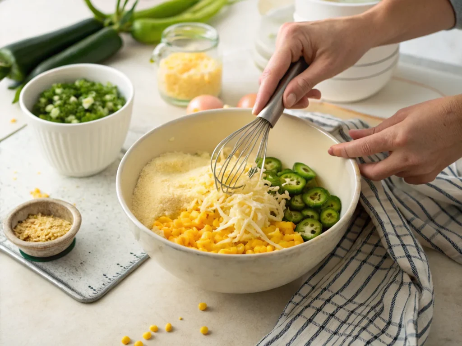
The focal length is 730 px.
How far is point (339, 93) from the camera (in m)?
1.009
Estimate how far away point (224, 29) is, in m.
1.269
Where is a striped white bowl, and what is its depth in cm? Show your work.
Location: (80, 136)
Endpoints: (74, 64), (85, 176)
Span in the image = sqrt((85 - 74)**2 + (176 - 64)**2) = 113 px
Physical span ~ 13.3 cm
Depth = focal length * physical span / span in the image = 730 * 13.3 / 113 = 85.9 cm
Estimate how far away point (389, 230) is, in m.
0.755
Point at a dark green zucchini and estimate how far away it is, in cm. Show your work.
Location: (80, 53)
Endpoints: (16, 90), (119, 36)
Span in the image = sqrt((119 - 16)**2 + (90 - 36)**2) = 116 px
Physical span ~ 17.5 cm
Depth = focal length * physical span / span in the image = 730 * 17.5 / 116 = 110.1 cm
